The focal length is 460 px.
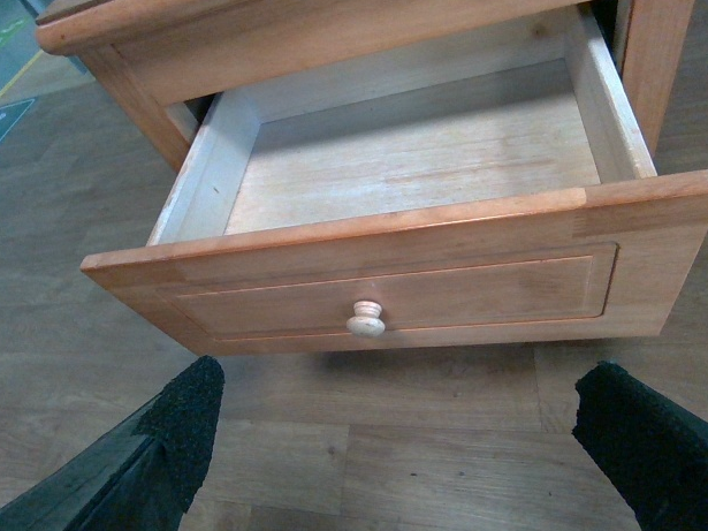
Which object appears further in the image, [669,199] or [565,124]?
[565,124]

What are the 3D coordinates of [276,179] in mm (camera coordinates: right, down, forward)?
(-79, -89, 472)

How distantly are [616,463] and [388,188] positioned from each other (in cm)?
34.3

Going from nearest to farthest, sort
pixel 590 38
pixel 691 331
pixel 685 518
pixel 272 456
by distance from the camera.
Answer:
pixel 685 518
pixel 590 38
pixel 691 331
pixel 272 456

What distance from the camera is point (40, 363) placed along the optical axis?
89.8cm

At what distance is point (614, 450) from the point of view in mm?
91

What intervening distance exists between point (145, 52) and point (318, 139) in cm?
18.2

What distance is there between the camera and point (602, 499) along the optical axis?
48.1cm

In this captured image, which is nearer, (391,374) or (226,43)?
(226,43)

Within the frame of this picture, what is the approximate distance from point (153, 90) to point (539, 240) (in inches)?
13.41

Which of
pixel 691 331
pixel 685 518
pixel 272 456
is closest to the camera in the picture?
pixel 685 518

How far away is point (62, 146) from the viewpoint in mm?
1469

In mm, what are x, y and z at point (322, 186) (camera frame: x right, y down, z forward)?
(-30, -77, 444)

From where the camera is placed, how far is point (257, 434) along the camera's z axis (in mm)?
655

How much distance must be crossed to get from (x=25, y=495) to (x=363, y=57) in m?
0.47

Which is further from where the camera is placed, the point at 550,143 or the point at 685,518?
the point at 550,143

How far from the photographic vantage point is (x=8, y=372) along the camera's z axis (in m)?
0.91

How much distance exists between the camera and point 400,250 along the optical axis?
10.09 inches

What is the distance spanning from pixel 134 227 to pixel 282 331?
33.69 inches

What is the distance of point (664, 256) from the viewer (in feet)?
0.78

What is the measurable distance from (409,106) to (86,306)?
82.0 cm

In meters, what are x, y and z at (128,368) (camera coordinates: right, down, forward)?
(-0.403, 0.183, 0.815)

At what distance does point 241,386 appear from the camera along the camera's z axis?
2.334ft
